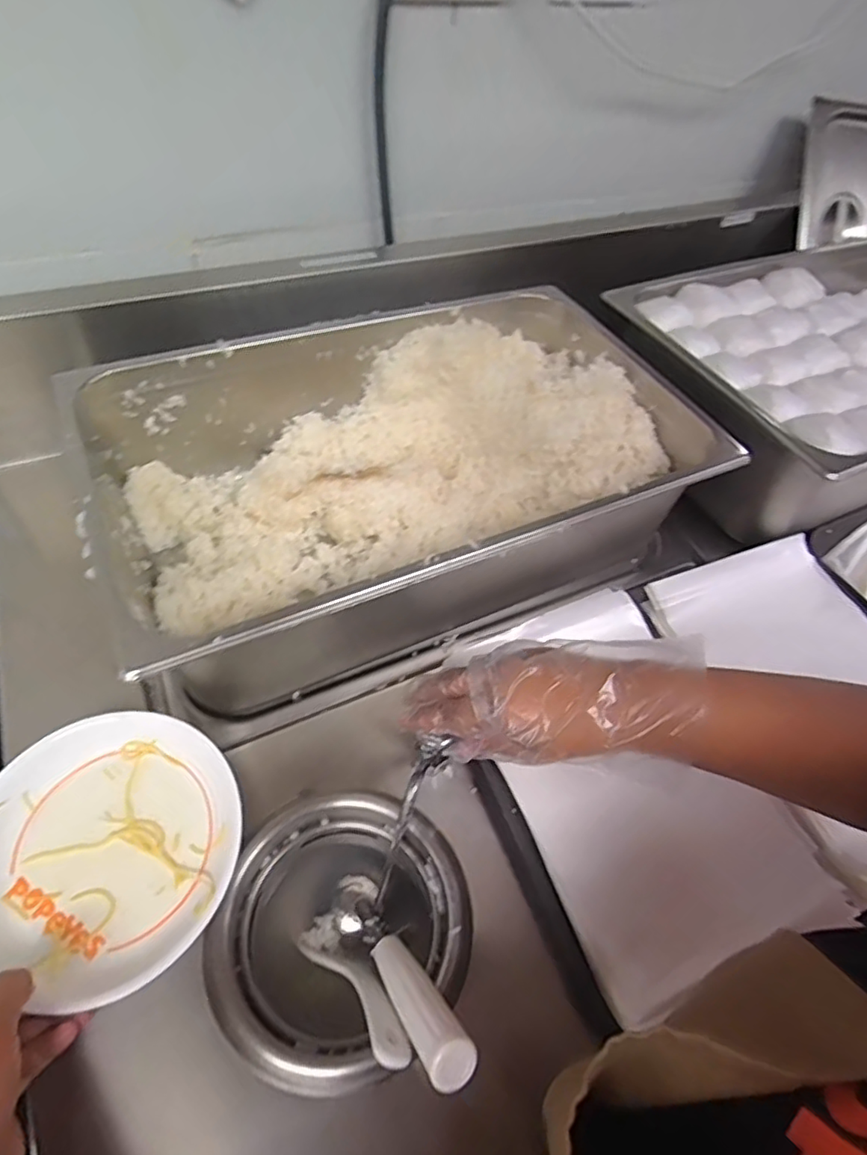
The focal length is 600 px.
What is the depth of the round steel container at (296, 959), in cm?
42.6
